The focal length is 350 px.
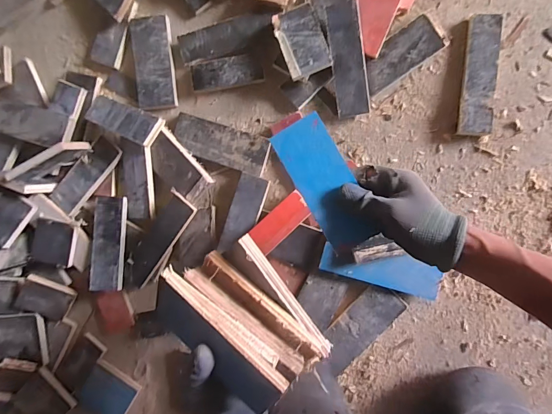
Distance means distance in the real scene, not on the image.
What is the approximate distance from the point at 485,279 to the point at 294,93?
1.232ft

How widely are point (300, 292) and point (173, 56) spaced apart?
0.445m

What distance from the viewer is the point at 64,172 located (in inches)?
25.34

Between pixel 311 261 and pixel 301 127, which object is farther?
pixel 311 261

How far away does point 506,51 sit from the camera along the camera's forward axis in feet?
1.601

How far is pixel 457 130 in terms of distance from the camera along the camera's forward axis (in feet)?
1.651

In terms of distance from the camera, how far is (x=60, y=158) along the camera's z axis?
1.942 feet

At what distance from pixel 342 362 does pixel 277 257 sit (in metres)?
0.194

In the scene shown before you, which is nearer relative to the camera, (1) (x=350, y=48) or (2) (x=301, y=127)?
(2) (x=301, y=127)

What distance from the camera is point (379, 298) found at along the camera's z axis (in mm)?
526

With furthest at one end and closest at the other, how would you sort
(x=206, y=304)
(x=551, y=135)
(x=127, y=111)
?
(x=127, y=111) → (x=551, y=135) → (x=206, y=304)

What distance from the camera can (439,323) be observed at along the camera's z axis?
527 mm

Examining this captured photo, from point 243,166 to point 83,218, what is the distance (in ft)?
0.982

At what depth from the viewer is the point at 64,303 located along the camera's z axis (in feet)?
2.061

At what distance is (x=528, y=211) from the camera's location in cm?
49.5

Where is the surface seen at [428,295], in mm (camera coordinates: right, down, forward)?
(228, 132, 503)

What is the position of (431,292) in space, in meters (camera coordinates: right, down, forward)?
(0.231, 0.126, 0.500)

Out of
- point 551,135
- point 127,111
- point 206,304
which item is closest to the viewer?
point 206,304

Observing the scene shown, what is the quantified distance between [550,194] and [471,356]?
10.66 inches

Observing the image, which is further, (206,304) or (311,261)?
(311,261)

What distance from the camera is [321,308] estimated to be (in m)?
0.541

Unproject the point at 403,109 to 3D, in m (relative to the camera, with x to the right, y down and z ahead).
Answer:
(0.198, -0.151, 0.523)

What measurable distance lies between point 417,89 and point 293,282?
355mm
